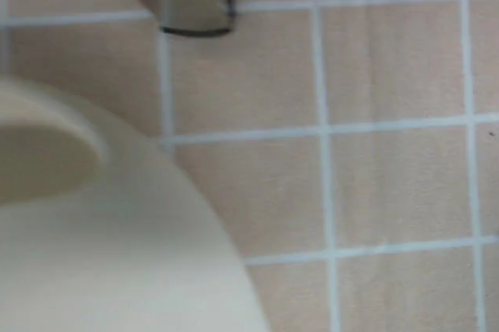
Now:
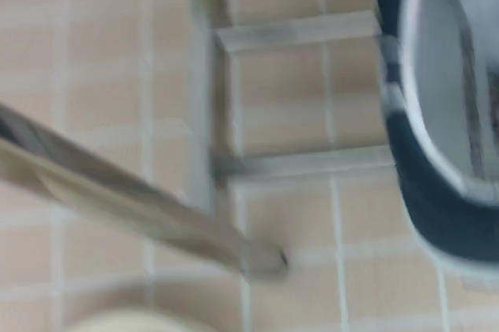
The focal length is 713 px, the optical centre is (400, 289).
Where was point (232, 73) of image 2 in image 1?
out of view
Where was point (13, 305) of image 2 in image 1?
out of view
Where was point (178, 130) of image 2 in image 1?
out of view
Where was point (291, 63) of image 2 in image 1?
out of view
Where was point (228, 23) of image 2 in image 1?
out of view
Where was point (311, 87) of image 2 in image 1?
out of view
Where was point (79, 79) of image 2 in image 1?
out of view
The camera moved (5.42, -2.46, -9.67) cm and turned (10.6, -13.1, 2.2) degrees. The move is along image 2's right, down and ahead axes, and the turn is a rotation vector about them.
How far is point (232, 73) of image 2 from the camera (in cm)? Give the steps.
In image 1: out of view, so can't triangulate
Depth by eye: about 36.2 cm
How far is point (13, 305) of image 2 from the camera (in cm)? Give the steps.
In image 1: out of view, so can't triangulate
Depth by eye: about 35.4 cm
